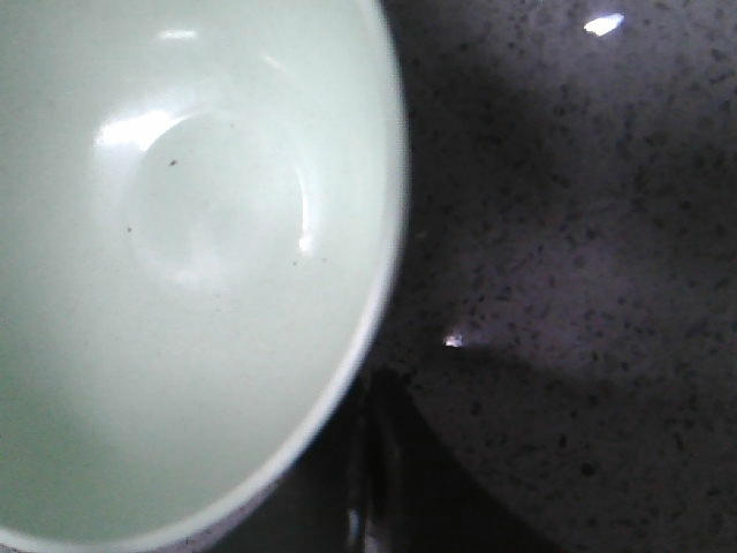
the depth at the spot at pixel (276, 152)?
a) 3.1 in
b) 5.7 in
b)
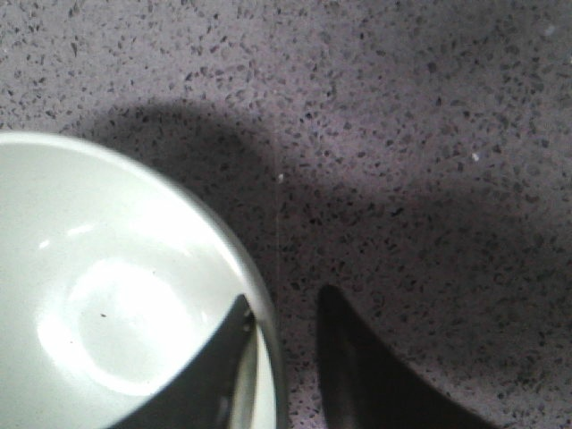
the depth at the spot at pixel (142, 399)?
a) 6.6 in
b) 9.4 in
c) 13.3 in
a)
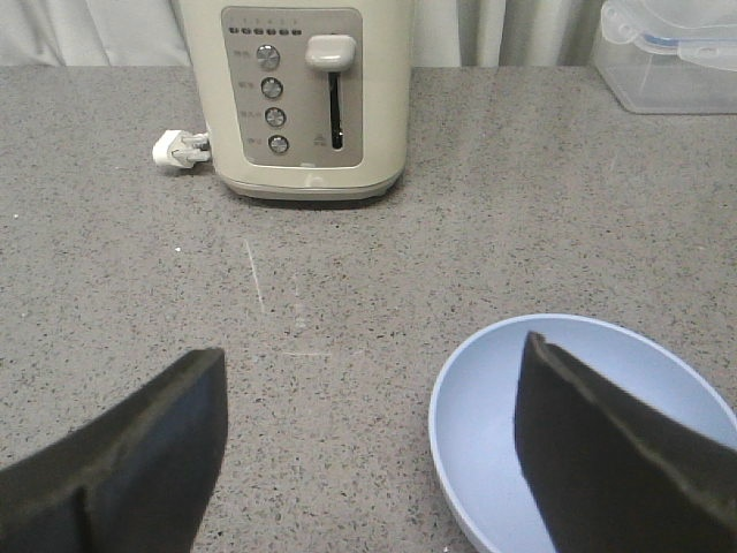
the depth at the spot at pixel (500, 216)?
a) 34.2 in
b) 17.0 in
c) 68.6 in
b)
